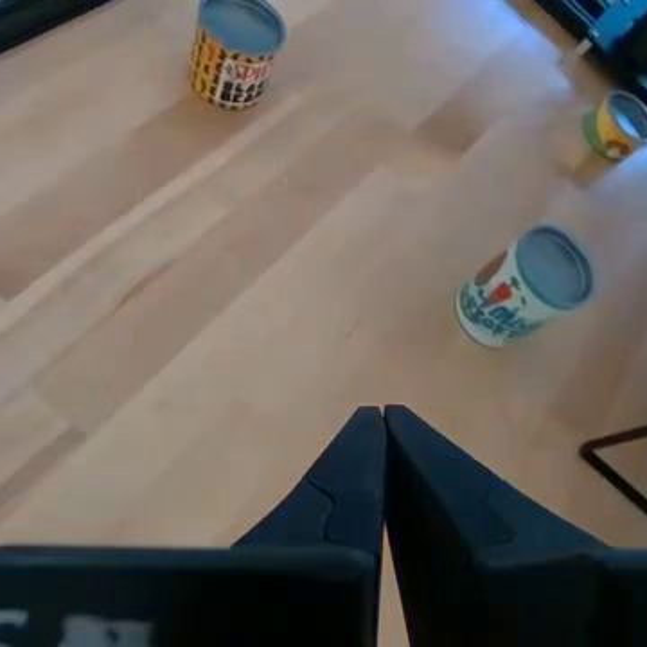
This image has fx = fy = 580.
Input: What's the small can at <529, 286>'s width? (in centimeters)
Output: approximately 5.7 cm
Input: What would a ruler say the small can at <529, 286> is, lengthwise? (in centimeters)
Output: approximately 10.3 cm
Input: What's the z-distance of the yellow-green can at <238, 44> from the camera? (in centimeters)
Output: approximately 41.2 cm
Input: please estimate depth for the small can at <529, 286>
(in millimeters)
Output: approximately 397 mm
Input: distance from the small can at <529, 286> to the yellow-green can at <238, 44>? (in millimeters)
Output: approximately 266 mm
